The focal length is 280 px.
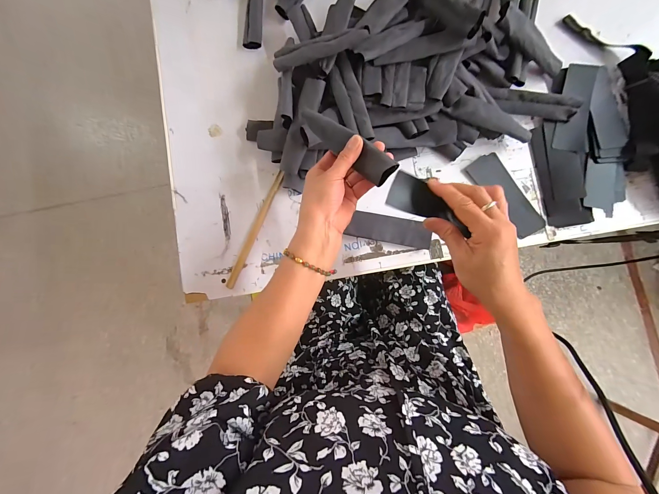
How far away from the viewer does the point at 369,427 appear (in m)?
0.241

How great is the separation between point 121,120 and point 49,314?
3.463 ft

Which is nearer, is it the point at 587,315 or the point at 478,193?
the point at 478,193

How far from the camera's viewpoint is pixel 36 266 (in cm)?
137.5

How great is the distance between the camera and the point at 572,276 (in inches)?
47.58

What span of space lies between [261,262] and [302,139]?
8.40 inches

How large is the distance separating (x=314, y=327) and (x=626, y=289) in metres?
1.446

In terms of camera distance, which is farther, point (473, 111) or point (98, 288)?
point (98, 288)

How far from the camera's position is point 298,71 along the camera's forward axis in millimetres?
463

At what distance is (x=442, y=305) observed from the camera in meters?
0.547

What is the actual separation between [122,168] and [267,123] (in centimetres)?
122.0

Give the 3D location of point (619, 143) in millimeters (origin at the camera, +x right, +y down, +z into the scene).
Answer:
(474, -169, 462)

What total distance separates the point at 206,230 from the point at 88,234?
4.135 feet

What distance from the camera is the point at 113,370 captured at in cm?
132.4

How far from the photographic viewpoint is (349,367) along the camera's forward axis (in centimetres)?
39.6

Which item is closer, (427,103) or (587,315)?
(427,103)

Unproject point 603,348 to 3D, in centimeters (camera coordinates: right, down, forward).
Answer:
(115.6, 42.8, 119.6)

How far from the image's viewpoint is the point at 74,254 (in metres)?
1.346

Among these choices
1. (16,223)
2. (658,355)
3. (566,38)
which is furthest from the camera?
(16,223)

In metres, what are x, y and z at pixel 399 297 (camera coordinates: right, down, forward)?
(0.137, 0.098, 0.555)

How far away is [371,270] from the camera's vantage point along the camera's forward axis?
481 mm

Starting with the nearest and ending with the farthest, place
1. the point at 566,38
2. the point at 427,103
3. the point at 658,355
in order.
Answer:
1. the point at 427,103
2. the point at 566,38
3. the point at 658,355

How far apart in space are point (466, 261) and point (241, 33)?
1.866ft
